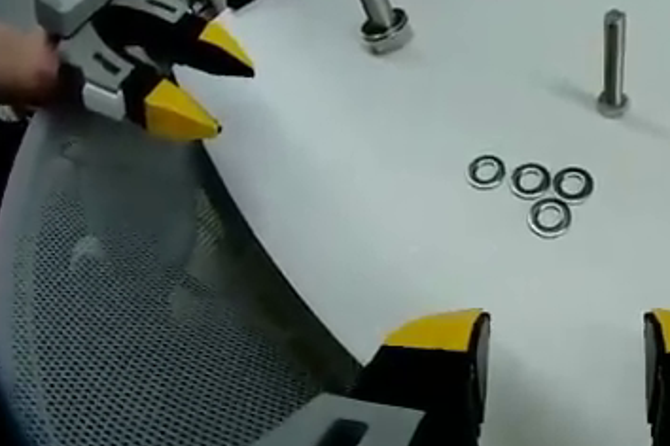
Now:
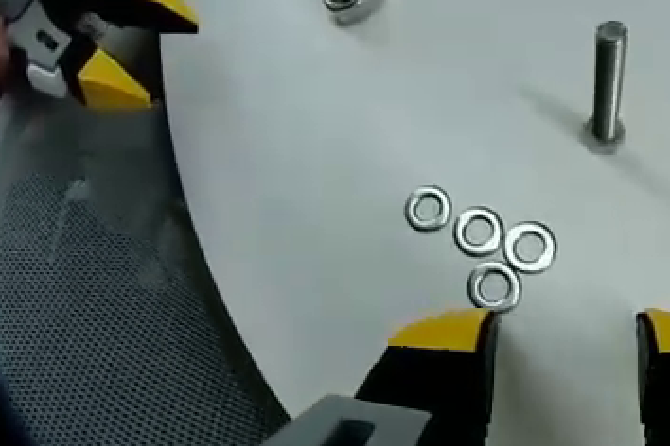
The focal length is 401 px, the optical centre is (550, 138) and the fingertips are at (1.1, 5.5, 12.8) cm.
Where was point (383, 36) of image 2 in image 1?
[416, 60]
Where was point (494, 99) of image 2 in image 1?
[523, 90]
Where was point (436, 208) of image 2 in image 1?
[492, 171]
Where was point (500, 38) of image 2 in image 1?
[518, 49]
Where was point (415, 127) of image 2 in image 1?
[462, 118]
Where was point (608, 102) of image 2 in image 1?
[615, 75]
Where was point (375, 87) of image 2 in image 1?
[421, 96]
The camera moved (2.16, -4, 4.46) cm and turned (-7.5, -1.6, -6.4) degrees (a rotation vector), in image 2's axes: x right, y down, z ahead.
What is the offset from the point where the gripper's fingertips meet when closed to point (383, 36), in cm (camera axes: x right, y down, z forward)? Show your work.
Same point in image 1: (416, 60)
Lens distortion: too large to triangulate
Depth ≈ 20.8 cm
Right of the camera ≈ -9.5 cm
Down from the camera ≈ -5.8 cm
From the fingertips = (right, down, depth) − fingertips = (-9.5, -5.8, 20.8) − (1.1, 5.5, 12.8) = (-10.6, -11.3, 8.0) cm
Between the fingers? no
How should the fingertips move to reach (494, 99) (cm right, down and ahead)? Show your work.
Same point in image 1: (523, 90)
Lens distortion: small
Without the rotation = (523, 90) rotated by (7.5, 1.6, 6.4) degrees = (542, 34)
Shift in y = 34 − 99 = -65 px
Pixels from centre = 34 − 138 = -104 px
Depth = (focal length × move down − pixels from centre × move ahead) ÷ shift = (401 × (-4) − (-104) × 4.46) ÷ (-65) = (-1604 − (-463.84)) ÷ (-65) = -1140.16 ÷ (-65) = 17.5 cm
Right of the camera = (x − centre x) × depth ÷ focal length = (494 − 550) × 17.5 ÷ 401 = -2.4 cm
Down from the camera = (y − centre y) × depth ÷ focal length = (99 − 138) × 17.5 ÷ 401 = -1.7 cm
From the fingertips = (right, down, depth) − fingertips = (-2.4, -1.7, 17.5) − (1.1, 5.5, 12.8) = (-3.5, -7.2, 4.7) cm
Between the fingers? no
